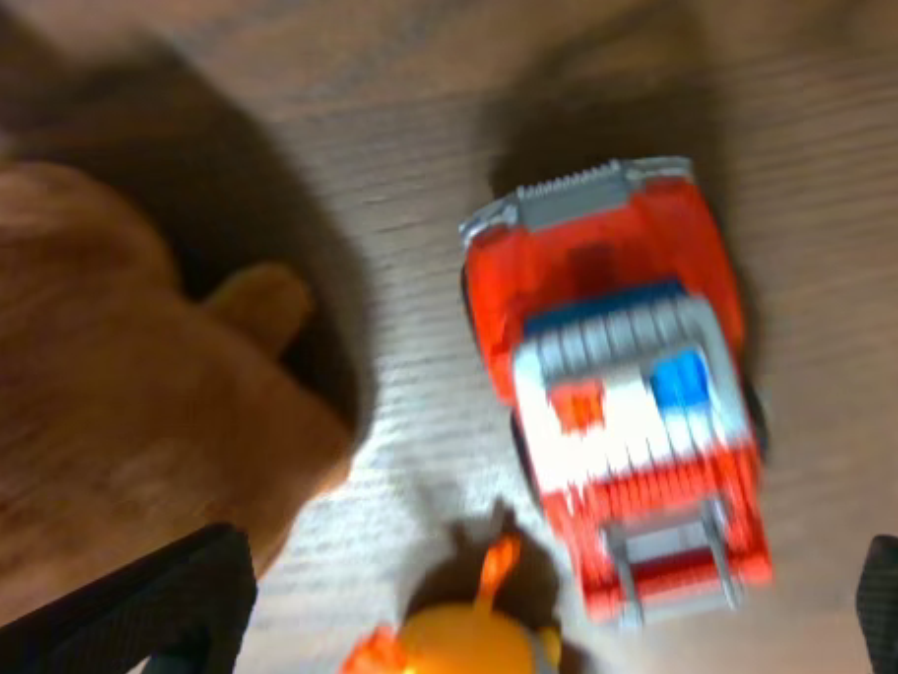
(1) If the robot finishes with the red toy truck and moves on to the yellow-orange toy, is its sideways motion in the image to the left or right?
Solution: Left.
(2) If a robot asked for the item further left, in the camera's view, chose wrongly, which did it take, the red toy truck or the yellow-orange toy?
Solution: The red toy truck.
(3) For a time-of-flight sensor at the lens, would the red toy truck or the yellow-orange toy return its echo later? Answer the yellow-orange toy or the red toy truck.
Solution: The yellow-orange toy.
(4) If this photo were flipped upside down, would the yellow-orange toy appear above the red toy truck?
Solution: Yes.
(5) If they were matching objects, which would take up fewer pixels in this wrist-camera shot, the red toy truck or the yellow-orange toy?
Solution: The yellow-orange toy.
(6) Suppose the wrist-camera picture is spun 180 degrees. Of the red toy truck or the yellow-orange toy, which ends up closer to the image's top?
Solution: The yellow-orange toy.
